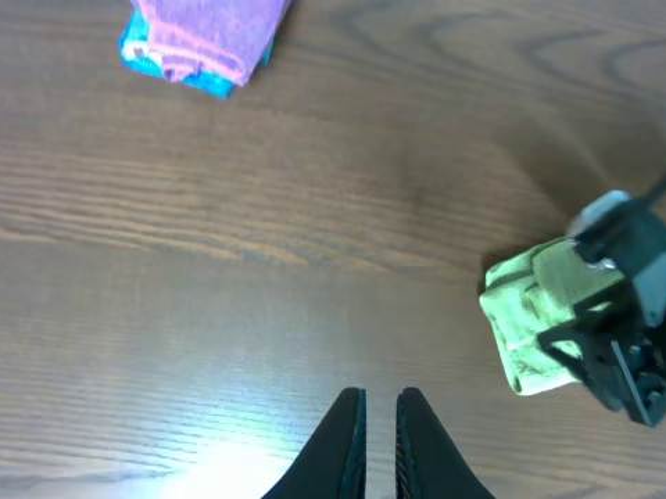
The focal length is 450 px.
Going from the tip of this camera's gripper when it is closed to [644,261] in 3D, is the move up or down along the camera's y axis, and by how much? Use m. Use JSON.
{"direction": "up", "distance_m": 0.027}

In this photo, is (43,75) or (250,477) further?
(43,75)

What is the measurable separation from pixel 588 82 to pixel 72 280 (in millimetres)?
538

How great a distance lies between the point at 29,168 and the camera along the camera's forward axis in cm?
43.1

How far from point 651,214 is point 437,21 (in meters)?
0.310

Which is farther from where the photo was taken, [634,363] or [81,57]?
[81,57]

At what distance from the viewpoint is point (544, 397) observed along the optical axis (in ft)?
1.299

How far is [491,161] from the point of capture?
0.435 metres

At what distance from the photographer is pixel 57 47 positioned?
1.482 ft

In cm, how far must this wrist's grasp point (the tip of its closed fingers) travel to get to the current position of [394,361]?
31.8

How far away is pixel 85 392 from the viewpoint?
1.305ft

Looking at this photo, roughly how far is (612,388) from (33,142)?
1.675 ft

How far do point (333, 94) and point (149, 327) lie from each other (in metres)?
0.275

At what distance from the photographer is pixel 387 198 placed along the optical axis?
428 millimetres

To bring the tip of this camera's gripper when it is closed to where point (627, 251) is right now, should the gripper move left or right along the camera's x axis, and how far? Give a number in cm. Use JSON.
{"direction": "right", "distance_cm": 16.9}

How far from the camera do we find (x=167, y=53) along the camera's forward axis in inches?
15.27

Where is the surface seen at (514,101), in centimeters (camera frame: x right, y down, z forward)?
(18.6, -15.2, 44.6)

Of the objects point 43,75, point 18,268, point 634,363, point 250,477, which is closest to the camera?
point 634,363

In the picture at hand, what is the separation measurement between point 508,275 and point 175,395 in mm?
310

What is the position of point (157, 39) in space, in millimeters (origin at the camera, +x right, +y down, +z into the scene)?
(-142, -172, 382)

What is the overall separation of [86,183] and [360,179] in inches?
9.76

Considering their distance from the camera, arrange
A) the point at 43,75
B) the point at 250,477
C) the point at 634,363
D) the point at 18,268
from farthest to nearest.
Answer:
the point at 43,75 > the point at 18,268 > the point at 250,477 > the point at 634,363

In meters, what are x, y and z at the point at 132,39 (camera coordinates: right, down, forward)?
(-0.180, -0.190, 0.424)

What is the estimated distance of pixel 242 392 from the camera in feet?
1.305

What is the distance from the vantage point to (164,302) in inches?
16.17

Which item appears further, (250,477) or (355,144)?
(355,144)

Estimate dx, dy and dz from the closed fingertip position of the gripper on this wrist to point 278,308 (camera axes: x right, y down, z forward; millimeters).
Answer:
(-56, 19, 315)
